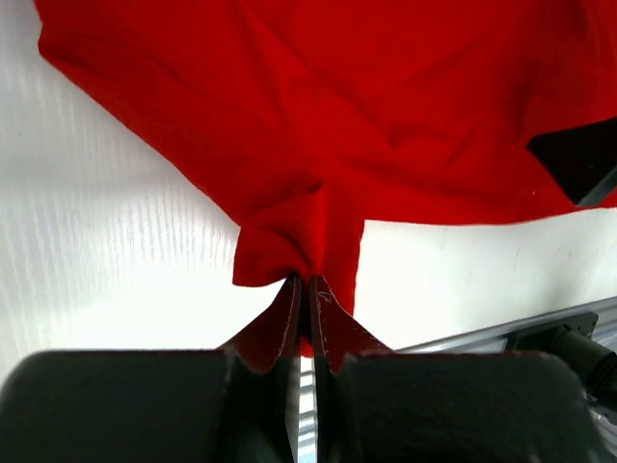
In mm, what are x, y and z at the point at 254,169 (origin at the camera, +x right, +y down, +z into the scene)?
(-33, -40, 224)

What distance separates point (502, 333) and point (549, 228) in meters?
0.134

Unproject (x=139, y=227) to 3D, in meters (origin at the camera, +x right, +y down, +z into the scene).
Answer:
(-0.096, -0.006, 0.212)

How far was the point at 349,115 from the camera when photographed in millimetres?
248

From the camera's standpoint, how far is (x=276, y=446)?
6.3 centimetres

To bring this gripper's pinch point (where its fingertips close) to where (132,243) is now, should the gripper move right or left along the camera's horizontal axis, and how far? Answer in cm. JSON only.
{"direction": "left", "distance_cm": 9.9}

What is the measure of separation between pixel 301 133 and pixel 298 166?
0.80 inches

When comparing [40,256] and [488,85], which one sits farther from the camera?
[488,85]

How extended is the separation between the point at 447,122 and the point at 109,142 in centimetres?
23.3

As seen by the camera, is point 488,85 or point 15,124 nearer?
point 15,124

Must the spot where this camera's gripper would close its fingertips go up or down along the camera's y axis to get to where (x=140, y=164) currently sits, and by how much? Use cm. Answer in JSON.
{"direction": "up", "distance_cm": 5.6}

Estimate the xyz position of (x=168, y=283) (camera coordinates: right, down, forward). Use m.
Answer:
(-0.087, 0.028, 0.231)

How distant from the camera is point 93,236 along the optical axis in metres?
0.202

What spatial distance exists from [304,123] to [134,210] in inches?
4.40

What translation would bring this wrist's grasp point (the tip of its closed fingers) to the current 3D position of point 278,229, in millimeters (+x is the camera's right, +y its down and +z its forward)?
(-13, -21, 22)

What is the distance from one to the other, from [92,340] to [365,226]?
197 millimetres

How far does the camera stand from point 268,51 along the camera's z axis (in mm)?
207

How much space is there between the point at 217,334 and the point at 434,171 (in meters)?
0.204

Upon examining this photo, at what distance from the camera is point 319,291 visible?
117mm

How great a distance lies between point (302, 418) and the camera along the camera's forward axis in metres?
0.087

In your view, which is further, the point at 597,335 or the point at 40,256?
the point at 597,335

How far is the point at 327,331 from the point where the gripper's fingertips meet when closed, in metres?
0.062

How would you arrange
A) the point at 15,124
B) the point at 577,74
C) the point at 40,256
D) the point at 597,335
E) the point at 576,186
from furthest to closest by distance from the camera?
the point at 597,335
the point at 577,74
the point at 576,186
the point at 40,256
the point at 15,124

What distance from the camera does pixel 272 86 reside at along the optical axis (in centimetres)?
21.6

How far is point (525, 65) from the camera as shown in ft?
1.015

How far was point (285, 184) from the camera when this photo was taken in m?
0.237

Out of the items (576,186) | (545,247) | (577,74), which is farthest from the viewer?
(545,247)
